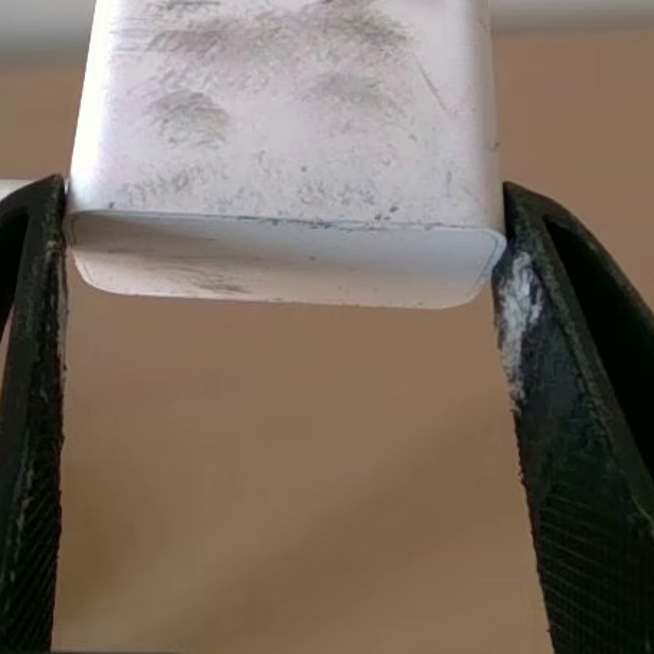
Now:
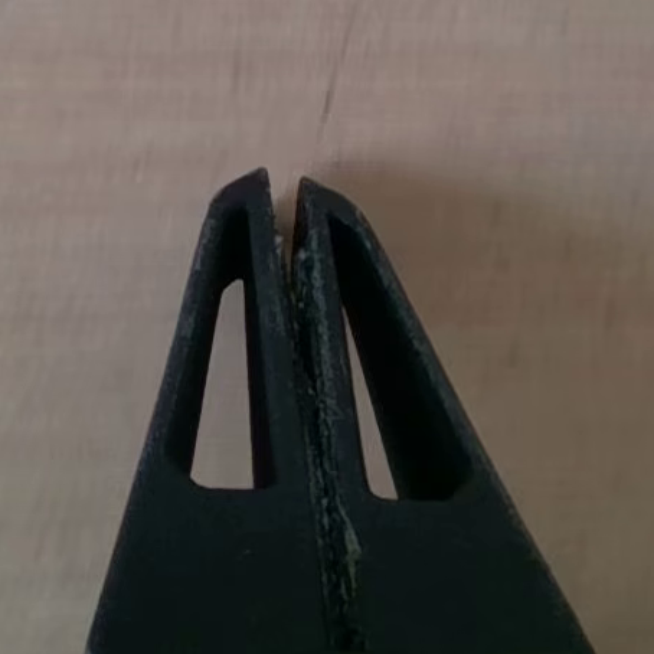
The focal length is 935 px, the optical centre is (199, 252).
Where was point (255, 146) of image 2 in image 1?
out of view
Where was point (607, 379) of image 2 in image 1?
out of view
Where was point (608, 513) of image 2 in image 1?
out of view
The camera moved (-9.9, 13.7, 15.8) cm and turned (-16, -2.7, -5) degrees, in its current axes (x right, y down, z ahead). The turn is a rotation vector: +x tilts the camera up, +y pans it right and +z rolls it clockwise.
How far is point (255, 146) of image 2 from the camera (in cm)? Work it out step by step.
In image 1: out of view, so can't triangulate
Depth ≈ 15.2 cm
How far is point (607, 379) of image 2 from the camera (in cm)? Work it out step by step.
In image 1: out of view, so can't triangulate
Depth ≈ 14.9 cm
